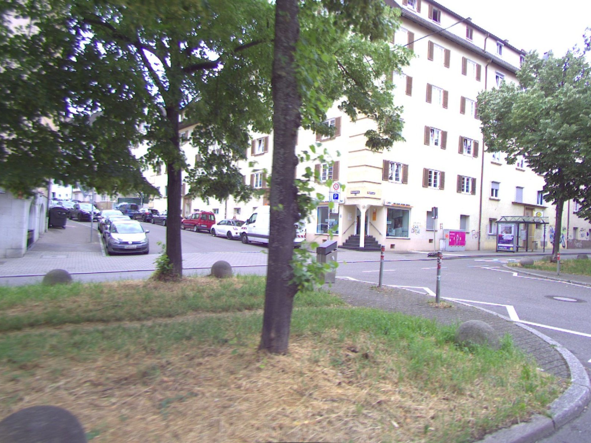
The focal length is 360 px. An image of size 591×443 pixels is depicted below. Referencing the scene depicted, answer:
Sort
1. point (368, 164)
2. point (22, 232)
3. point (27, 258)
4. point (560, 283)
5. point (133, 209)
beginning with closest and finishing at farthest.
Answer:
point (560, 283) < point (27, 258) < point (22, 232) < point (368, 164) < point (133, 209)

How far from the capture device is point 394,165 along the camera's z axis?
84.1 feet

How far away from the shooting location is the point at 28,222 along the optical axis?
58.5 ft

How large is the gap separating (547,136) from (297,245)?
41.6 ft

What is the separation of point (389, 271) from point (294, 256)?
9.21m

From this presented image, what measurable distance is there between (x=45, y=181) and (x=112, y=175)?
3.52ft

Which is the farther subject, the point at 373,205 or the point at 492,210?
the point at 492,210

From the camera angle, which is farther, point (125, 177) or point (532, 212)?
point (532, 212)

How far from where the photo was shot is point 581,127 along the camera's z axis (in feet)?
36.9

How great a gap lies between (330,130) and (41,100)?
3.76m

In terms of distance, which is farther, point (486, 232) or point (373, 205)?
point (486, 232)

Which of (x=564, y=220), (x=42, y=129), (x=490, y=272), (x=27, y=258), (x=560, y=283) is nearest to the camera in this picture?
(x=42, y=129)

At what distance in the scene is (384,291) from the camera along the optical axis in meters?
7.85

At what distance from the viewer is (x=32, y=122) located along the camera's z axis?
17.5 ft

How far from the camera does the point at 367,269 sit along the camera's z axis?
12501 millimetres

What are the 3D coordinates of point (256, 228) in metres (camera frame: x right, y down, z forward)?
(-2.55, 0.42, 23.62)

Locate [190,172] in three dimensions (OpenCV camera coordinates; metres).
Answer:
(-1.81, -0.81, 6.34)

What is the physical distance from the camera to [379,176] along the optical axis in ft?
79.4

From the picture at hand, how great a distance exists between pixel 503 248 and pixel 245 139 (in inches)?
1031

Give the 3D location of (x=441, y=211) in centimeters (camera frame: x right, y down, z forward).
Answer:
(1112, -74, 2762)

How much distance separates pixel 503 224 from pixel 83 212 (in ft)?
116

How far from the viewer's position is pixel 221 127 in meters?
5.99

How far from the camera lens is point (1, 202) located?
1430 cm
